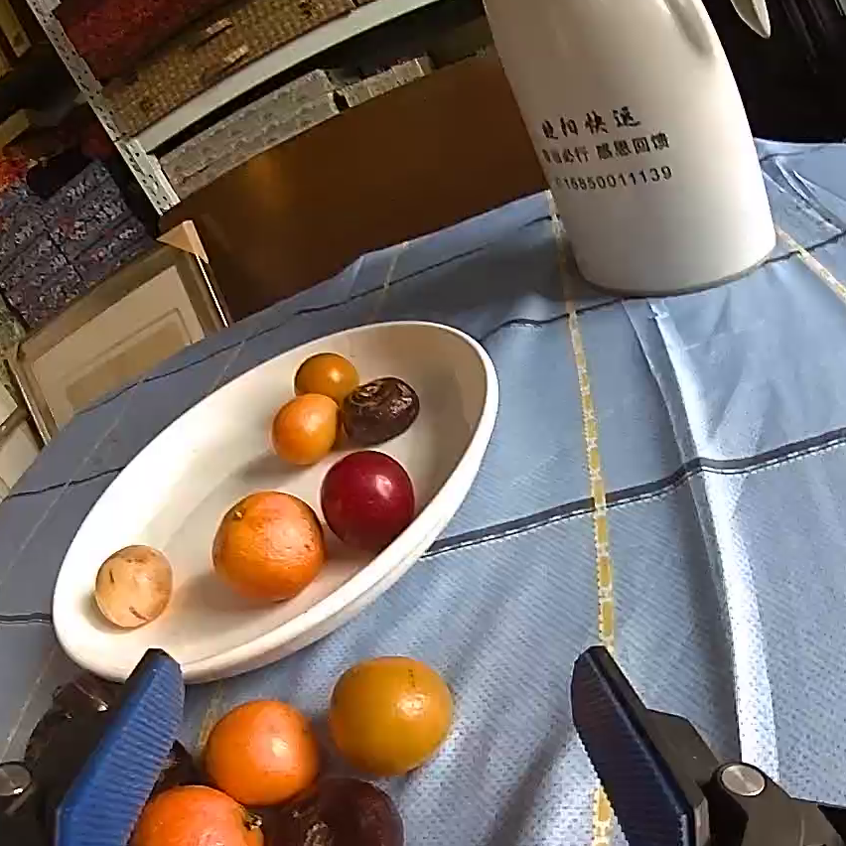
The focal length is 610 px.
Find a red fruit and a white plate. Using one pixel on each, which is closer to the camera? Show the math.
Red fruit: at (366, 499), depth ≈ 23.6 cm
White plate: at (178, 475), depth ≈ 38.6 cm
Comparison: 23.6 < 38.6
Closer to the camera: red fruit
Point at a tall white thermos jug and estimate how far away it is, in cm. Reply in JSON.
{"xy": [634, 117], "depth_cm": 25.1}
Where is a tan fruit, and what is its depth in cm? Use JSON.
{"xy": [133, 586], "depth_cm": 27.3}
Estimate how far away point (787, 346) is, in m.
0.24
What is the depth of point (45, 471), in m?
0.60
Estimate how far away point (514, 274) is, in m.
0.41
